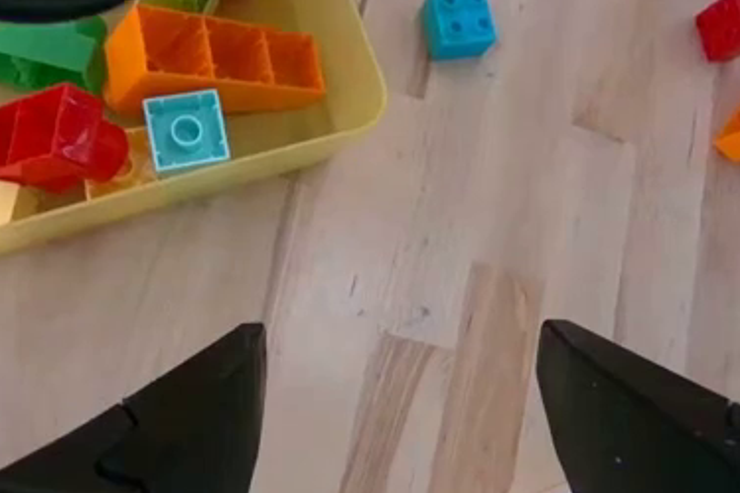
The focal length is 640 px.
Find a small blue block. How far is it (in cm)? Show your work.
Location: (460, 20)
Edge pixels: (421, 26), (494, 21)
Span in pixels = √((494 − 421)² + (26 − 21)²) = 73 px
Physical span ≈ 3.9 cm
Distance = focal length × physical span ÷ span in pixels = 640 × 3.9 ÷ 73 = 34.2 cm
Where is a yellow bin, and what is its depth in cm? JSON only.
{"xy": [81, 213], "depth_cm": 27.3}
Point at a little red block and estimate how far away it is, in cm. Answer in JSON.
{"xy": [733, 20], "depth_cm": 37.3}
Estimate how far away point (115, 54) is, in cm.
28.6
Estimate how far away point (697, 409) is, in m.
0.073
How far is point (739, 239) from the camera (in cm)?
37.8
